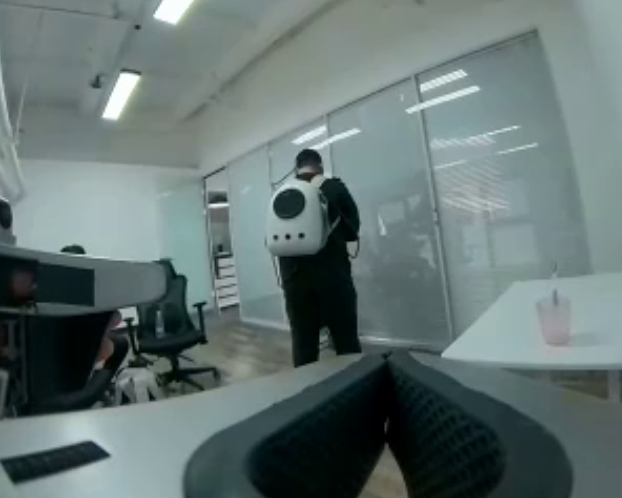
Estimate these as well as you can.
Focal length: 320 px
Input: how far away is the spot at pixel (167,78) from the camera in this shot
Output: 397.4 centimeters
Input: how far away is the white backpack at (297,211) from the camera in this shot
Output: 176.2 centimeters
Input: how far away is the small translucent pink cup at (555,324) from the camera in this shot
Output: 57.1 centimeters
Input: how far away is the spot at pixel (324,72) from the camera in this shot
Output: 309.6 centimeters
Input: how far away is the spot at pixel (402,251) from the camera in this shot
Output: 267.2 centimeters
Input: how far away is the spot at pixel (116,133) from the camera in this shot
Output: 471.8 centimeters
